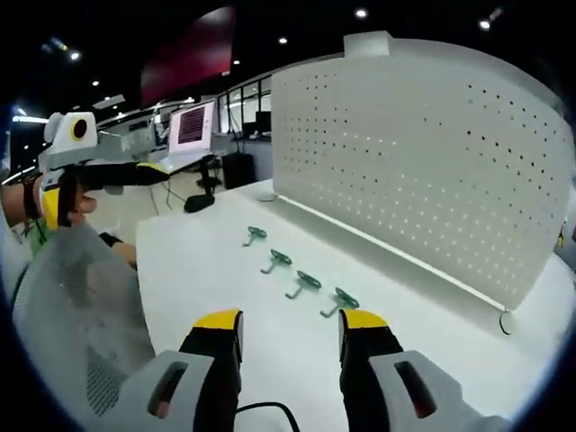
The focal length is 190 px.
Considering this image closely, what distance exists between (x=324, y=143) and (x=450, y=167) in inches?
10.31

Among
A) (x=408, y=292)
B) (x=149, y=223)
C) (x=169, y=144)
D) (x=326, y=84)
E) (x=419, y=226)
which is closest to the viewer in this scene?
(x=408, y=292)

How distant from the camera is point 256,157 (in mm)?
2467

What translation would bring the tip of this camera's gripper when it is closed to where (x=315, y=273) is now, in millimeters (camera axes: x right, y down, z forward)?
(28, 27, 172)

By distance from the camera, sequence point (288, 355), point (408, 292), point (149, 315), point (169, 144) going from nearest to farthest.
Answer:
point (288, 355), point (149, 315), point (408, 292), point (169, 144)

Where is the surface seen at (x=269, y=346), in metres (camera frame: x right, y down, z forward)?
(-0.025, 0.145, 0.189)

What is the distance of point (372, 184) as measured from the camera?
333 mm

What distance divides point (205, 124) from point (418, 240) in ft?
2.743

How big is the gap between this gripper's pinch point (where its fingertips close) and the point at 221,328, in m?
0.067

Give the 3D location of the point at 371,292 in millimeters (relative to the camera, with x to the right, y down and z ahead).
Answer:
(122, 106, 258)

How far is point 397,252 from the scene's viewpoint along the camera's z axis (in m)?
0.333

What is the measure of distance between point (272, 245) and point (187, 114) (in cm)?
78.1

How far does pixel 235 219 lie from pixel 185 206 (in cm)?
17.0

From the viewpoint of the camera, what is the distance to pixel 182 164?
61.2 cm

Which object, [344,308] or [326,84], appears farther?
[326,84]

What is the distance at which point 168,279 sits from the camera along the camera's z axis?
272 mm

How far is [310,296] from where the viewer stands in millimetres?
258

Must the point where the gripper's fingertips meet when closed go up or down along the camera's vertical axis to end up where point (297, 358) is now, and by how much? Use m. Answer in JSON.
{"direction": "down", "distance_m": 0.098}

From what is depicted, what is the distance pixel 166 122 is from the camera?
14.144 feet

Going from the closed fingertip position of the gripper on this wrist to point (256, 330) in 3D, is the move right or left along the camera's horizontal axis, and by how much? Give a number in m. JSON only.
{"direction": "left", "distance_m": 0.054}

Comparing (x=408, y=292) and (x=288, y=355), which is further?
(x=408, y=292)

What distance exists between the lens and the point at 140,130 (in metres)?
3.991

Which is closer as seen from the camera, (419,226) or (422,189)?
(422,189)

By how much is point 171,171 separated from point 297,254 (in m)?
0.520

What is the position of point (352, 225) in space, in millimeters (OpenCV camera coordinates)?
(134, 6, 402)

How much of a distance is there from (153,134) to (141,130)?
471 millimetres

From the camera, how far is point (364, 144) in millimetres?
313
